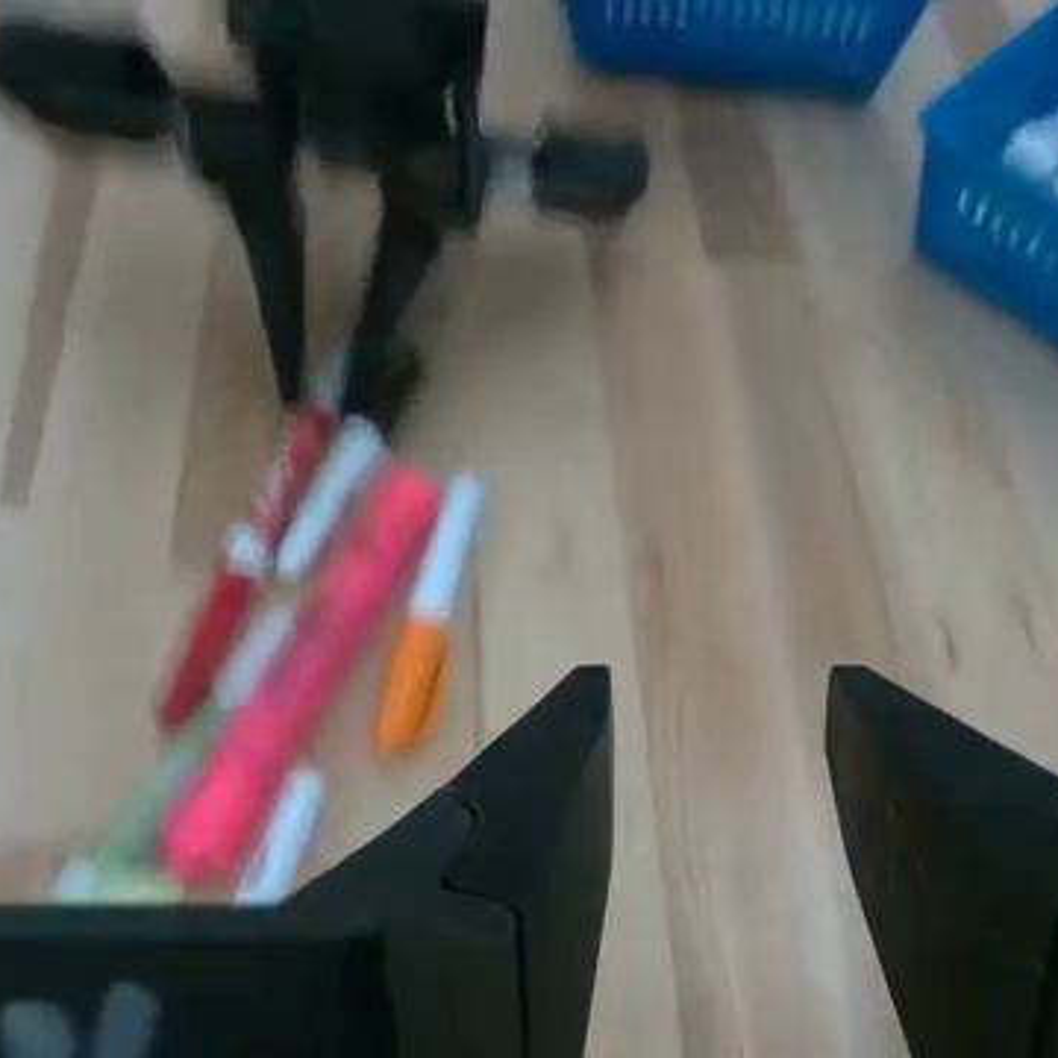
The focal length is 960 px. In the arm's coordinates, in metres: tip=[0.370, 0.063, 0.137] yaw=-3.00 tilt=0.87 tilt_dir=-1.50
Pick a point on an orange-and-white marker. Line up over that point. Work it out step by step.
Orange-and-white marker: at (421, 662)
Spot straight below the gripper: (619, 898)
Gap right in the image: about -0.054 m
Gap up in the image: about 0.058 m
Image right, in the arm's axes = (cos(yaw), sin(yaw)) = (cos(-3.00), sin(-3.00)) = (-0.990, -0.141)
Image up, in the arm's axes = (-sin(yaw), cos(yaw)) = (0.141, -0.990)
Move = gap right * image right + gap up * image up = -0.054 * (-0.990, -0.141) + 0.058 * (0.141, -0.990) = (0.062, -0.050) m
Target = tip + move = (0.370, 0.063) + (0.062, -0.050) = (0.432, 0.013) m
Distance to move = sqrt(0.062^2 + (-0.050)^2) = 0.080 m
Lined up to begin with (within 0.02 m)? 0.080 >= 0.02, so no
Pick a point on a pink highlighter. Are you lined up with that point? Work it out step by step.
Pink highlighter: at (218, 818)
Spot straight below the gripper: (619, 898)
Gap right in the image: about -0.098 m
Gap up in the image: about 0.015 m
Image right, in the arm's axes = (cos(yaw), sin(yaw)) = (cos(-3.00), sin(-3.00)) = (-0.990, -0.141)
Image up, in the arm's axes = (-sin(yaw), cos(yaw)) = (0.141, -0.990)
Move = gap right * image right + gap up * image up = -0.098 * (-0.990, -0.141) + 0.015 * (0.141, -0.990) = (0.099, -0.001) m
Target = tip + move = (0.370, 0.063) + (0.099, -0.001) = (0.469, 0.062) m
Distance to move = sqrt(0.099^2 + (-0.001)^2) = 0.099 m
Lined up (within 0.02 m)? 0.099 >= 0.02, so no
